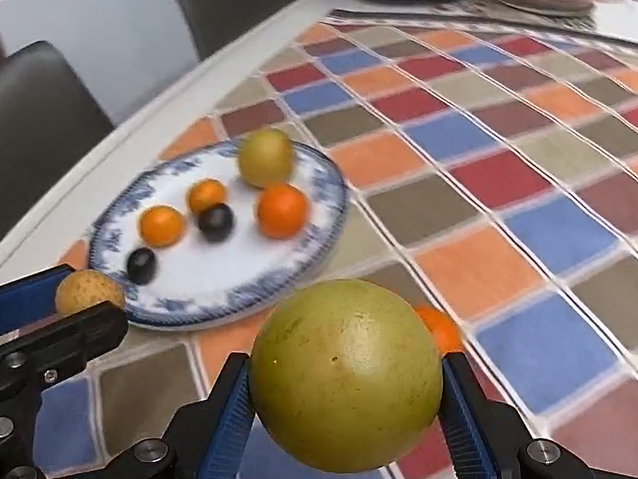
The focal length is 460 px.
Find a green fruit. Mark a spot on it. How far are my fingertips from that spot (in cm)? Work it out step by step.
Where the fingertips would meet: pixel (349, 367), depth: about 12.9 cm
Green fruit: pixel (345, 383), depth: about 9.2 cm
Forward = object depth - fingertip depth = 9.2 - 12.9 = -3.7 cm
Right of the fingertips: about -0.1 cm
Down from the fingertips: about -0.7 cm
Straight-line distance = sqrt(forward^2 + right^2 + down^2) = sqrt((-3.7)^2 + (-0.1)^2 + (-0.7)^2) = 3.8 cm
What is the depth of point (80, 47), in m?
0.882
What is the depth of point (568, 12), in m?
0.651
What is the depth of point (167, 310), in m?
0.287
